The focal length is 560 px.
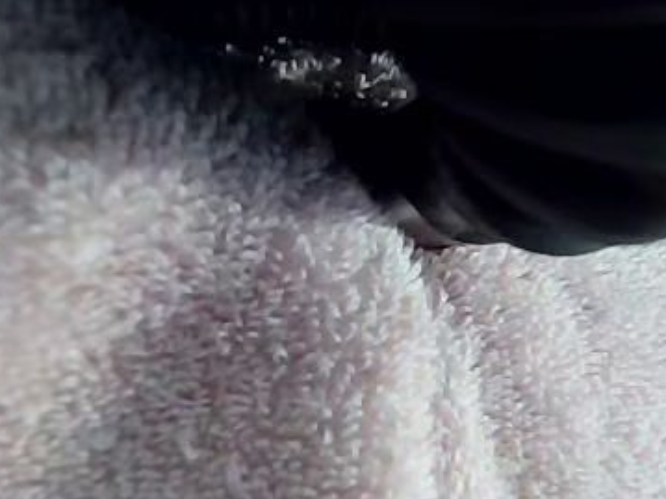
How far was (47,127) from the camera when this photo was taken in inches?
3.39

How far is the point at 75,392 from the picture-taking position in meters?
0.087

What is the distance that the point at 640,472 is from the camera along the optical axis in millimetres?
104

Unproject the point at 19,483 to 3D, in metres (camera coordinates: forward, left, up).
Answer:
(0.086, 0.050, -0.037)

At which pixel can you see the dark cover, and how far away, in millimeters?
[490, 6], 59 millimeters

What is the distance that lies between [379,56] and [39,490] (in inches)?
3.31

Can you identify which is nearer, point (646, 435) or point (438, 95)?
point (438, 95)

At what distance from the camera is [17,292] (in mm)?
85

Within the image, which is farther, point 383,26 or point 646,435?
point 646,435

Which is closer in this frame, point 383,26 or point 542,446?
point 383,26

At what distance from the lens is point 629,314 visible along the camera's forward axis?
10.6 cm

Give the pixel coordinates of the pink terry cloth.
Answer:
(264, 468)

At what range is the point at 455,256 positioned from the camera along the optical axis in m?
0.089

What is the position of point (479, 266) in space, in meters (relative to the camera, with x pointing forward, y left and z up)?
(0.091, -0.024, -0.003)

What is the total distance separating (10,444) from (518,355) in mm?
84

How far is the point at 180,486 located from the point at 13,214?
0.050 m

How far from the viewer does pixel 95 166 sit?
0.286ft

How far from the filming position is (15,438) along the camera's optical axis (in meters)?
0.086

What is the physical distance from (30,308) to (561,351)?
3.50 inches
